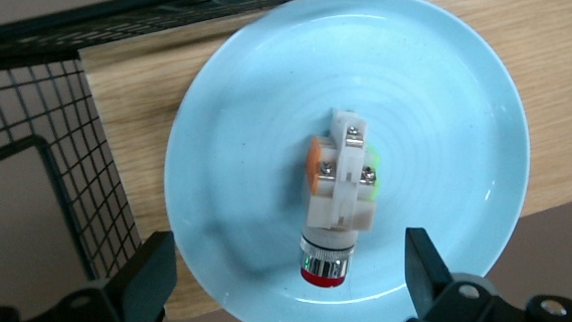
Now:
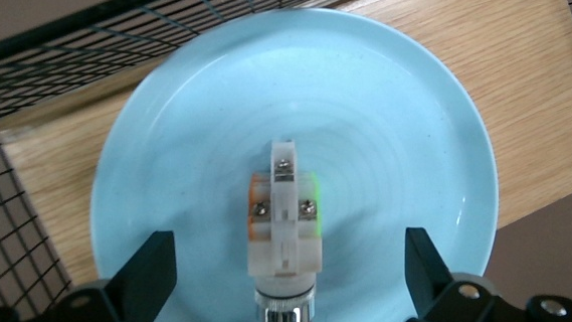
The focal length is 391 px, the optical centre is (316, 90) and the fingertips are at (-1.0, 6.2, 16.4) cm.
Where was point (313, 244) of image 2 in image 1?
[368, 207]
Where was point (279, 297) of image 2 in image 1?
[326, 248]
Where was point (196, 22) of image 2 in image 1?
out of view
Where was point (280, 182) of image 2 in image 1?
[350, 147]
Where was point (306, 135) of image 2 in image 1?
[363, 108]
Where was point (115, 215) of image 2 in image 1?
[183, 154]
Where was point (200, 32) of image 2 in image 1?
out of view
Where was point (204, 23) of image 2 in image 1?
out of view
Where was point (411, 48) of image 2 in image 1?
[476, 44]
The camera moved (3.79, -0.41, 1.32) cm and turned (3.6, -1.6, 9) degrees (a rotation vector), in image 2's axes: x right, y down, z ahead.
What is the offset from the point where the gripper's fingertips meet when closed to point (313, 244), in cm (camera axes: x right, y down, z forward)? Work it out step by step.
Same point in image 1: (368, 207)
Lens distortion: small
Corrected for the turn = (368, 207) rotated by (-3.6, 1.6, -9) degrees = (400, 224)
Shift in x = 400 − 313 = 87 px
Pixels from centre = 400 − 316 = 84 px
Depth = (focal length × move right − pixels from centre × move ahead) ÷ shift = (391 × 3.79 − 84 × 1.32) ÷ 87 = (1481.89 − 110.88) ÷ 87 = 1371.01 ÷ 87 = 15.8 cm
Right of the camera = (x − centre x) × depth ÷ focal length = (313 − 316) × 15.8 ÷ 391 = -0.1 cm
Down from the camera = (y − centre y) × depth ÷ focal length = (244 − 90) × 15.8 ÷ 391 = 6.2 cm
Offset = (right, down, depth) − fingertips = (-0.1, 6.2, 15.8) − (-1.0, 6.2, 16.4) = (0.9, 0.0, -0.6) cm
Is that point where the fingertips would close? yes
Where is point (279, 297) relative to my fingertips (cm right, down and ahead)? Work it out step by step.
Same point in image 1: (326, 248)
Lens distortion: small
Corrected for the turn = (326, 248) rotated by (-3.6, 1.6, -9) degrees = (365, 273)
Shift in x = 365 − 279 = 86 px
Pixels from centre = 365 − 316 = 49 px
Depth = (focal length × move right − pixels from centre × move ahead) ÷ shift = (391 × 3.79 − 49 × 1.32) ÷ 86 = (1481.89 − 64.68) ÷ 86 = 1417.21 ÷ 86 = 16.5 cm
Right of the camera = (x − centre x) × depth ÷ focal length = (279 − 316) × 16.5 ÷ 391 = -1.6 cm
Down from the camera = (y − centre y) × depth ÷ focal length = (297 − 90) × 16.5 ÷ 391 = 8.7 cm
Offset = (right, down, depth) − fingertips = (-1.6, 8.7, 16.5) − (-1.0, 6.2, 16.4) = (-0.6, 2.5, 0.1) cm
Is that point where the fingertips would close? no
